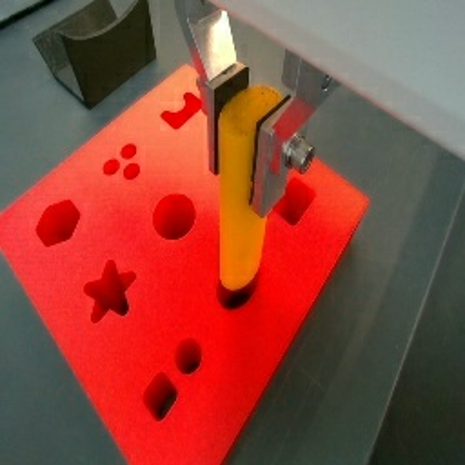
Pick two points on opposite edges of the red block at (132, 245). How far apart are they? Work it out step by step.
Real size ≈ 23.4 cm
Endpoints: (42, 180), (284, 354)
Size in pixels = √((284 - 42)² + (354 - 180)²) = 298 px
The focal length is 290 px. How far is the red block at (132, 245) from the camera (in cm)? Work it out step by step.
Depth = focal length · real size / size in pixels = 290 · 23.4 / 298 = 22.8 cm
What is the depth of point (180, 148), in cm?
27.0
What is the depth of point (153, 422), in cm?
17.3
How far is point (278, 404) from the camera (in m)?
0.223
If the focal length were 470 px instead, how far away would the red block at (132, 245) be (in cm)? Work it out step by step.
Depth = focal length · real size / size in pixels = 470 · 23.4 / 298 = 36.9 cm
